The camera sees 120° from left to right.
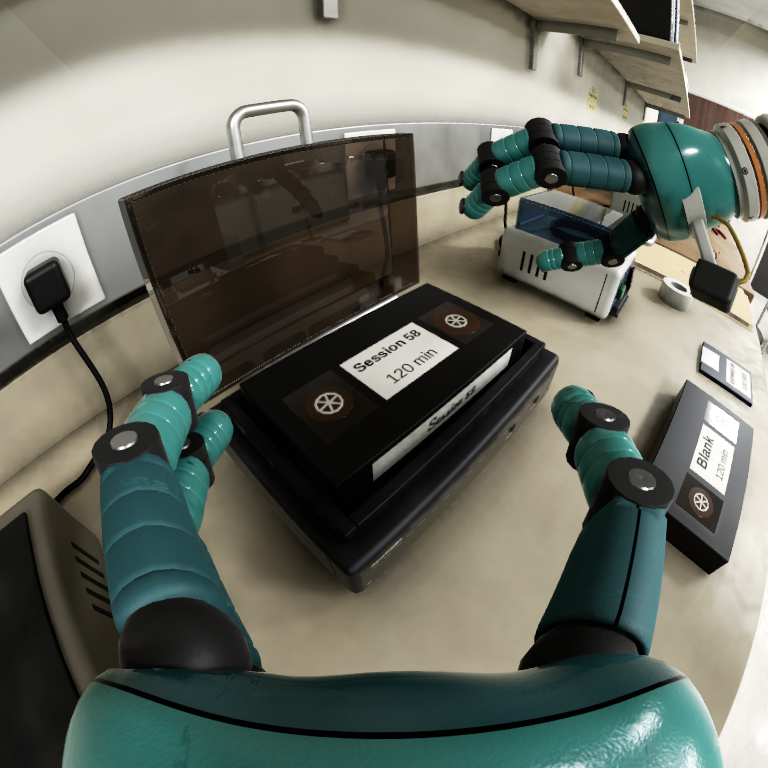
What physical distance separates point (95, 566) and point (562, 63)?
1237 mm

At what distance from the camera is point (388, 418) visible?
0.672ft

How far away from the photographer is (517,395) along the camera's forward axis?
9.90 inches

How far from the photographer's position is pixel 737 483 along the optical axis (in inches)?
8.20

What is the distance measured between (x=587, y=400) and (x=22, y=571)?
0.282 metres

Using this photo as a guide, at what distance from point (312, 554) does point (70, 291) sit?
27.2cm

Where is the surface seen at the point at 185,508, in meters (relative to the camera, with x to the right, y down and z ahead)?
(-0.037, 0.023, 0.059)

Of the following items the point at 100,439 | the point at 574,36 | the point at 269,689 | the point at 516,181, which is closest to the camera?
the point at 269,689

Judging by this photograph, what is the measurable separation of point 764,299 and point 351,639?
17.784ft

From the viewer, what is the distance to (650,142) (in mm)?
121

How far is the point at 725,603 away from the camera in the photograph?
158 millimetres

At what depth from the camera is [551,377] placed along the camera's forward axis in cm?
29.0

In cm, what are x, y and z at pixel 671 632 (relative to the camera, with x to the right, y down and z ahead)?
(20.0, 17.3, 15.7)

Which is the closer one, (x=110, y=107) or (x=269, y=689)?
(x=269, y=689)

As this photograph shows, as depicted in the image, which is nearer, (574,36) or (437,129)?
(437,129)

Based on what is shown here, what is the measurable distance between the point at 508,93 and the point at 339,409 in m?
0.741

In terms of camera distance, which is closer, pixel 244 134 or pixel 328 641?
pixel 328 641

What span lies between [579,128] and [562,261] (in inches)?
4.72

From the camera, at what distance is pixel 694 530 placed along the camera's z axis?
188 millimetres

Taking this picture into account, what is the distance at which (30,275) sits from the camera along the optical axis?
173 millimetres

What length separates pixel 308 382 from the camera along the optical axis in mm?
227

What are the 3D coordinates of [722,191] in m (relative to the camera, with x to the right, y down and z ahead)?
(0.175, -0.100, 0.113)

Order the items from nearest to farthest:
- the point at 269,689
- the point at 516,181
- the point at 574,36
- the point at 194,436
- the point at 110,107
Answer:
the point at 269,689 → the point at 194,436 → the point at 516,181 → the point at 110,107 → the point at 574,36
